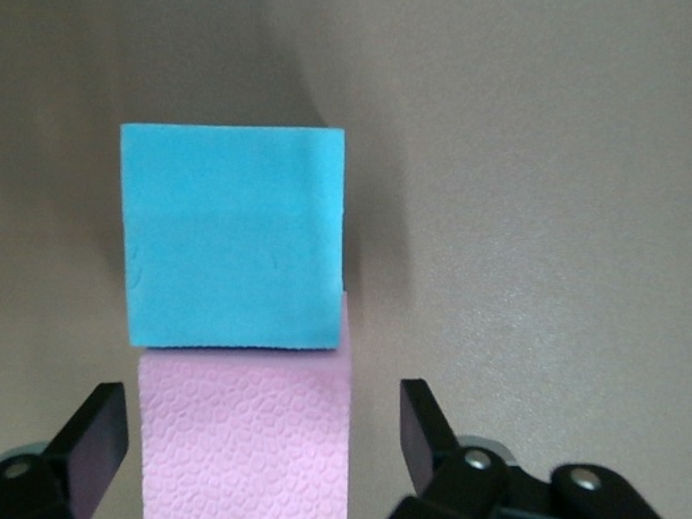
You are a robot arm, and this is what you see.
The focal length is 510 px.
If the camera were level and pointing due south, would the blue matte foam cube at 234,209 be toward the east or west?

East

If the camera rolled a half turn around its lens axis, which side of the image would the blue matte foam cube at 234,209 be on, right or left?

Right

Which of the pink block at 246,427 or the blue matte foam cube at 234,209 leaves more empty space between itself and the bottom of the image?

The blue matte foam cube

